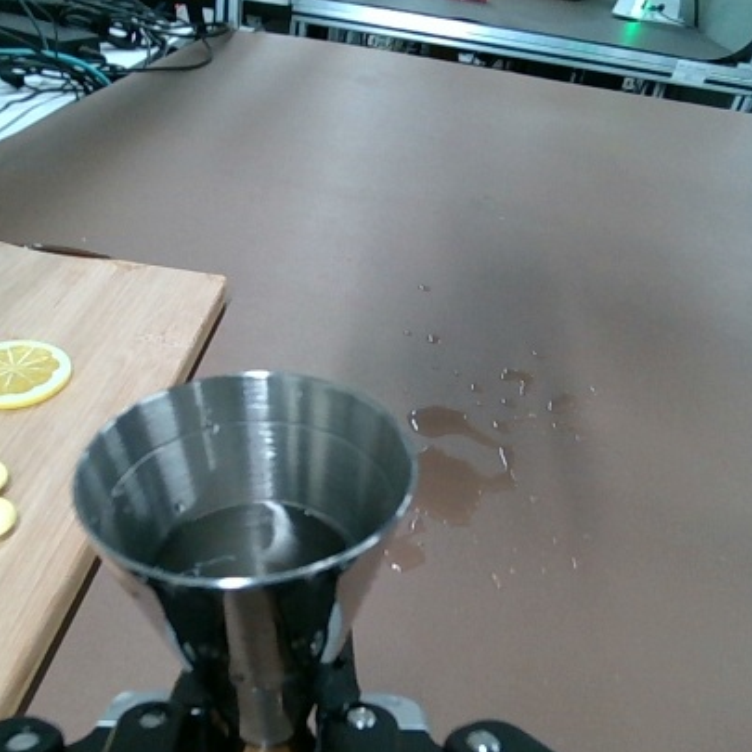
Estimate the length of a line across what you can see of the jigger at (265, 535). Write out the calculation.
Actual size ≈ 4.6 cm
Endpoints: (151, 619), (403, 436)
Apparent size = √((403 - 151)² + (619 - 436)²) = 311 px
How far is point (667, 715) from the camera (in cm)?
28.5
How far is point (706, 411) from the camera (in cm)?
47.3
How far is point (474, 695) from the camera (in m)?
0.28
